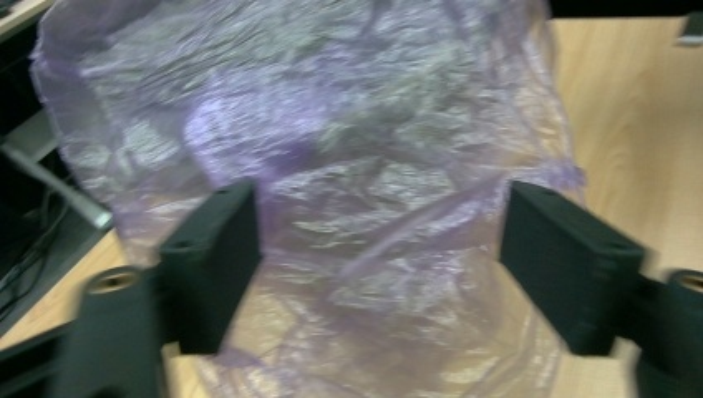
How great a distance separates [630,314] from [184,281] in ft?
0.285

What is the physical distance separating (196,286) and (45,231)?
2.024 metres

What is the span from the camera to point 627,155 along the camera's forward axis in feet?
0.998

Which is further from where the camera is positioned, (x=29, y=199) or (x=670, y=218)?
(x=29, y=199)

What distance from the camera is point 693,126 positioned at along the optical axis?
303 millimetres

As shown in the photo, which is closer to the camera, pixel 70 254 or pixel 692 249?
pixel 692 249

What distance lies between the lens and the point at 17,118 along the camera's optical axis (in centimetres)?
155.1

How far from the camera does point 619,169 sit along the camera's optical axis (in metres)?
0.298

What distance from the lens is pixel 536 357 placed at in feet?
0.700

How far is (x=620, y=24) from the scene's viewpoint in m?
0.414

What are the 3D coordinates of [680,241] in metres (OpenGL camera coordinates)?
(0.232, -0.030, -0.250)

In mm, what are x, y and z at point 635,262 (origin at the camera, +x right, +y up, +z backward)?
(52, -12, -65)

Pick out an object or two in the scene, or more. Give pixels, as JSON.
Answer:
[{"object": "crinkled translucent purple plastic bag", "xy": [332, 166]}]

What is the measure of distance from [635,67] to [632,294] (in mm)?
413

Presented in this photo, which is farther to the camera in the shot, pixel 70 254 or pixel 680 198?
pixel 70 254

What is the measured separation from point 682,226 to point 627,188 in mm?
44

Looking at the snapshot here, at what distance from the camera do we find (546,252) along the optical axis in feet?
0.266

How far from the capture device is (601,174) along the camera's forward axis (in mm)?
299
